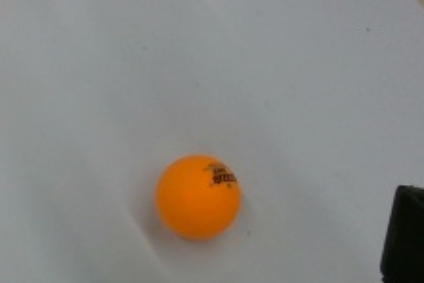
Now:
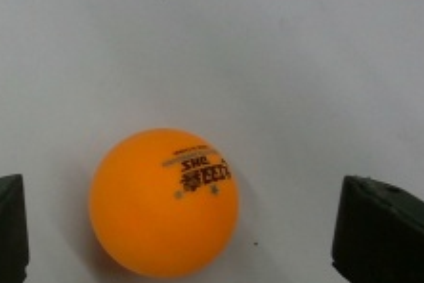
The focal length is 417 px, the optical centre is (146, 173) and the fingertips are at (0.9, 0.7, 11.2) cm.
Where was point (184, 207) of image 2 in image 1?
[213, 191]
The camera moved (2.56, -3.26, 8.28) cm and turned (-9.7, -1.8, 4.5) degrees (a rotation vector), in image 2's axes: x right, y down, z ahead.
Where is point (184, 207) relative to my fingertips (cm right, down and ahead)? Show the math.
Match in image 1: (213, 191)
Lens distortion: small
With the camera's turn undone = (213, 191) rotated by (9.7, 1.8, -4.5) degrees = (226, 114)
Parallax in y = 114 - 207 = -93 px
Pixels from centre = 114 - 173 = -59 px
Depth = (focal length * move down - pixels from centre * move ahead) / parallax = (417 * (-3.26) - (-59) * 8.28) / (-93) = (-1359.42 - (-488.52)) / (-93) = -870.9 / (-93) = 9.4 cm
Right of the camera = (x - centre x) * depth / focal length = (184 - 146) * 9.4 / 417 = 0.9 cm
Down from the camera = (y - centre y) * depth / focal length = (207 - 173) * 9.4 / 417 = 0.8 cm
From the fingertips = (right, down, depth) - fingertips = (0.9, 0.8, 9.4) - (0.9, 0.7, 11.2) = (0.0, 0.1, -1.8) cm
Between the fingers? yes
